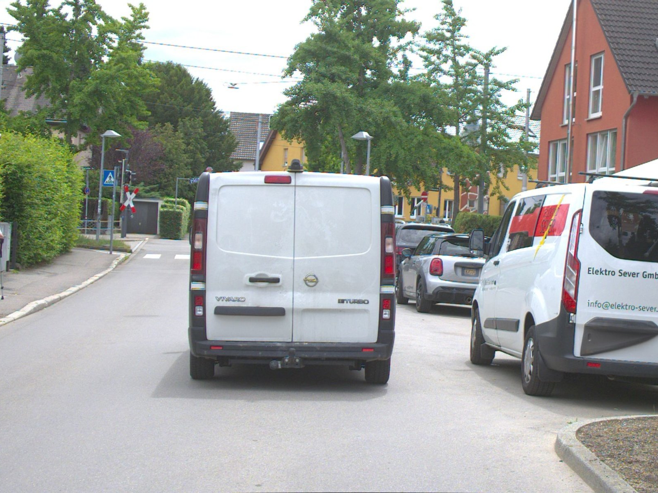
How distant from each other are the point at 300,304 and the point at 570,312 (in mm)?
2328

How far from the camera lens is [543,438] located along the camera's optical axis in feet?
33.0

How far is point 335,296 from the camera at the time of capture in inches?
473

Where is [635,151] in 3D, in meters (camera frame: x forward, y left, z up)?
(43.03, -9.39, 2.90)

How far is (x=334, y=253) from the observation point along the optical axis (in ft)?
39.4

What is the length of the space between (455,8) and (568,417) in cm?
5344

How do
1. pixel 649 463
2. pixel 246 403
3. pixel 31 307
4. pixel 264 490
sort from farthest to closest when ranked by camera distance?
pixel 31 307 > pixel 246 403 > pixel 649 463 > pixel 264 490

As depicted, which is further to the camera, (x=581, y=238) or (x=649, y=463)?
(x=581, y=238)

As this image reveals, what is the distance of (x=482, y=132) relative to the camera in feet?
207

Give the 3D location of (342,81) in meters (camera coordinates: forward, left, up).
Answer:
(44.50, -0.44, 5.18)

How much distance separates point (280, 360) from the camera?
467 inches

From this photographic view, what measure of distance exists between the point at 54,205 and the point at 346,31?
1403 cm

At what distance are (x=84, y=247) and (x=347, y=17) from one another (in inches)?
443

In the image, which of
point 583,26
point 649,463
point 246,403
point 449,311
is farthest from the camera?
point 583,26

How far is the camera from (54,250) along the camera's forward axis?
35.4 meters

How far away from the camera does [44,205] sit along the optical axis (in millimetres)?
34247

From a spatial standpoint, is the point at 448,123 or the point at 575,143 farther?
the point at 448,123

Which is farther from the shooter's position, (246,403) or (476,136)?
(476,136)

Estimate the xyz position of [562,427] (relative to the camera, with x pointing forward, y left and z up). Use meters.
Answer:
(10.71, -1.78, -1.37)

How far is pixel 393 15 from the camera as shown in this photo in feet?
175

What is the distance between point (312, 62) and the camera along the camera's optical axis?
151 feet

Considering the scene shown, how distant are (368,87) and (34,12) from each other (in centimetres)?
1283

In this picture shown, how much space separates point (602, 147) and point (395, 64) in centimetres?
1118
